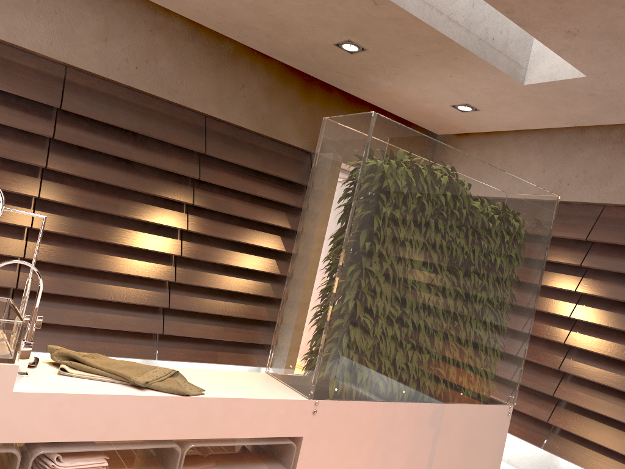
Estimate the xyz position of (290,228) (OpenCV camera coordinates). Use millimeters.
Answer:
(-175, -47, 4379)

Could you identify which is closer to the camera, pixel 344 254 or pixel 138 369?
pixel 138 369

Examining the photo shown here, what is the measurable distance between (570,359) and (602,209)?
1.11 meters

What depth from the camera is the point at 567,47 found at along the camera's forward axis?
9.09 ft

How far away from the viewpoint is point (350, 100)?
4.68 m

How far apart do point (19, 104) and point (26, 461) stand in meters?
2.38

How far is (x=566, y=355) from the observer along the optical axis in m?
3.89

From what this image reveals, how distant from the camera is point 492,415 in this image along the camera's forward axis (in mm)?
2905

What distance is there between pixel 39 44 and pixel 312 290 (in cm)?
238

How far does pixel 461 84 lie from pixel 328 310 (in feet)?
7.03

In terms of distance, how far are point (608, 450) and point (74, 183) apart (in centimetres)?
389

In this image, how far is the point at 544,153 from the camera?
14.3 ft

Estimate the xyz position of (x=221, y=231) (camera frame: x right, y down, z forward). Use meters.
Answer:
(-0.68, -0.03, 4.05)

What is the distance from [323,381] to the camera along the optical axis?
7.26 feet

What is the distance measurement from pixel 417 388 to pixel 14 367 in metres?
1.70

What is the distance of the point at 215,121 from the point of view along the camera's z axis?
4.08 metres

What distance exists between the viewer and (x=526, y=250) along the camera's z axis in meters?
2.92

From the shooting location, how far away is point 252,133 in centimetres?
427

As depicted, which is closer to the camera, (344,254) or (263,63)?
(344,254)

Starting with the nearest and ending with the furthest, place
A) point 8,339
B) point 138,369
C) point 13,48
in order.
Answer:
1. point 8,339
2. point 138,369
3. point 13,48

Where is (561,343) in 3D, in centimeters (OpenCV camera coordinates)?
(178, 78, 387)

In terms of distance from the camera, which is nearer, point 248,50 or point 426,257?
point 426,257

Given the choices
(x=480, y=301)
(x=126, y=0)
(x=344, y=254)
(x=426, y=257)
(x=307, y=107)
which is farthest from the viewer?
(x=307, y=107)
